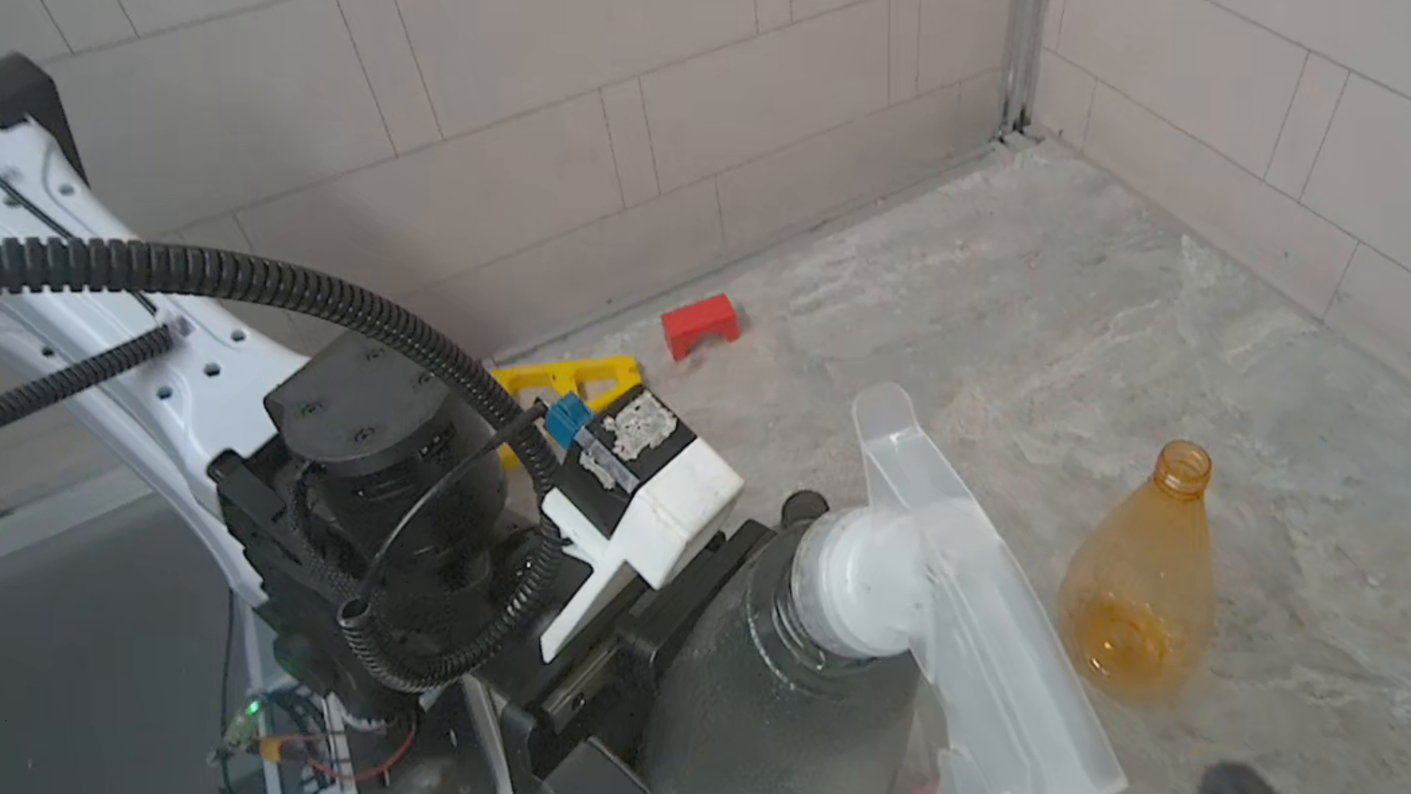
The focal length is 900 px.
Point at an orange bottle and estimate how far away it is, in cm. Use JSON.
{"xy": [1138, 591], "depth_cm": 52.6}
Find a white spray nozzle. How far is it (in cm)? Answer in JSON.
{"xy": [973, 660], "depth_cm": 18.0}
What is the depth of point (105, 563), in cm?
65.0
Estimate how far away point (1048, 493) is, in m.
0.672
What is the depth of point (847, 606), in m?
0.200
